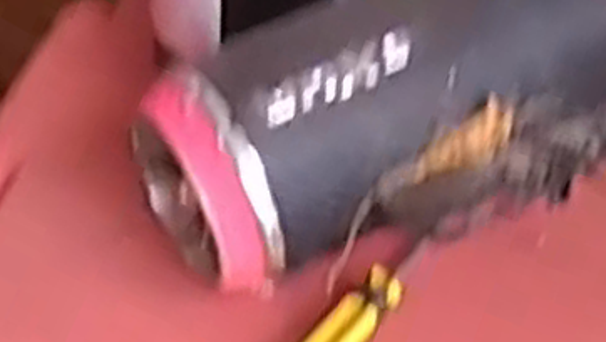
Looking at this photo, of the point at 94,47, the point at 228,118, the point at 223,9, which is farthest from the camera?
the point at 94,47

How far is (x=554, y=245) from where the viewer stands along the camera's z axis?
0.450 m

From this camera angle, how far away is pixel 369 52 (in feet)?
1.381

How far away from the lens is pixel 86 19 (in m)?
0.555

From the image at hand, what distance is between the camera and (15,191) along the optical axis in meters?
0.498

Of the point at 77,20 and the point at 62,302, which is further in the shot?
the point at 77,20

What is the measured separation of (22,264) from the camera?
1.561 ft

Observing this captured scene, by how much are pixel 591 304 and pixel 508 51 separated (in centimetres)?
9.7

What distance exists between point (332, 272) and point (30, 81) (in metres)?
0.175

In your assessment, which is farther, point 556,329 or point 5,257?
point 5,257

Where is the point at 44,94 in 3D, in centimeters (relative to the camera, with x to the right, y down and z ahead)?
(-11.1, -3.3, 53.1)

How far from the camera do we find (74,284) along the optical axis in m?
0.468

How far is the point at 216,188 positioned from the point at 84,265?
0.078 m

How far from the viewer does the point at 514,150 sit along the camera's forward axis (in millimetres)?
427

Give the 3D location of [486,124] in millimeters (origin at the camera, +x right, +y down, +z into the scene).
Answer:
(65, -16, 428)

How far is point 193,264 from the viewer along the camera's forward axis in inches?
18.14

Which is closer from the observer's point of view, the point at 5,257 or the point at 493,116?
the point at 493,116

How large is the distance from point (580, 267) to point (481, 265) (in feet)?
0.119

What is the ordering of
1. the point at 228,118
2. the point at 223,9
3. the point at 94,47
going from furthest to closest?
the point at 94,47 > the point at 223,9 > the point at 228,118

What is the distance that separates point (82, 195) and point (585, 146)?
20.3cm

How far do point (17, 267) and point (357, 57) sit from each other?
6.27 inches

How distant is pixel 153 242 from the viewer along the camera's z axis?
0.472m

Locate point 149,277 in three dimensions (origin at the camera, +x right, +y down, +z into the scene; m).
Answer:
(-0.058, 0.041, 0.465)
